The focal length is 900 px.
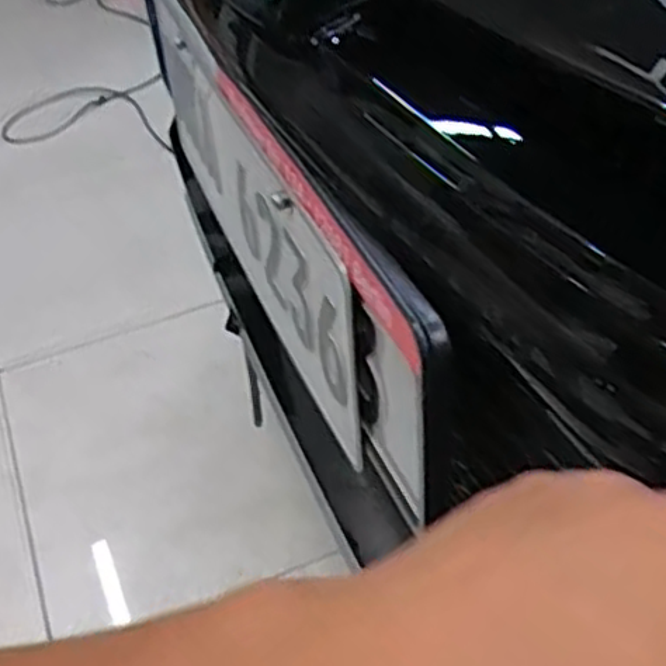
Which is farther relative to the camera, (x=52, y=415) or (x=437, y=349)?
(x=52, y=415)

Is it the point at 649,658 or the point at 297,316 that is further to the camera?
the point at 297,316

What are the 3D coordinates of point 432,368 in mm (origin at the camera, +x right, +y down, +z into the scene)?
(37, 13, 337)

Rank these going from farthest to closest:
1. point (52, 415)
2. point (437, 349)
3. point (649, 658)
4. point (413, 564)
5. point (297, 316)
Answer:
1. point (52, 415)
2. point (297, 316)
3. point (437, 349)
4. point (413, 564)
5. point (649, 658)

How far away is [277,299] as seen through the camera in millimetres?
521

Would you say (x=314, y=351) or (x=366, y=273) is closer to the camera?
(x=366, y=273)

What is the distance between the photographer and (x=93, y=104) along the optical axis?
6.409ft

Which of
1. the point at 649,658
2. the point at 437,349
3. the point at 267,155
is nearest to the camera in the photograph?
the point at 649,658

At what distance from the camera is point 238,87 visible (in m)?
0.47

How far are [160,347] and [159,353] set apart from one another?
0.037ft

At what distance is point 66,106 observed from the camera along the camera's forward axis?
6.615 ft

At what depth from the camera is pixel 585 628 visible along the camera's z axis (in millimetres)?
172

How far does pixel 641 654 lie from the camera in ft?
0.55

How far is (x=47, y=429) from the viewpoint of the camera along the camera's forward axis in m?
1.46

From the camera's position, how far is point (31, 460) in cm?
145.9

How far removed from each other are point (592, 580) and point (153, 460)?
54.34 inches

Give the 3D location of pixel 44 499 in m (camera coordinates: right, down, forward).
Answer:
(-0.478, 0.276, 1.479)

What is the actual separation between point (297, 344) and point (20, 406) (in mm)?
1071

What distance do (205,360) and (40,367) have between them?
27.6 centimetres

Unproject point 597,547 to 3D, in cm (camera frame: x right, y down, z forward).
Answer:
(5.4, 4.4, 18.4)

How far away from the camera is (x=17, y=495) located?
1464 mm

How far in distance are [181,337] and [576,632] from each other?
52.93 inches

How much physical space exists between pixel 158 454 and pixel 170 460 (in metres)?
0.02
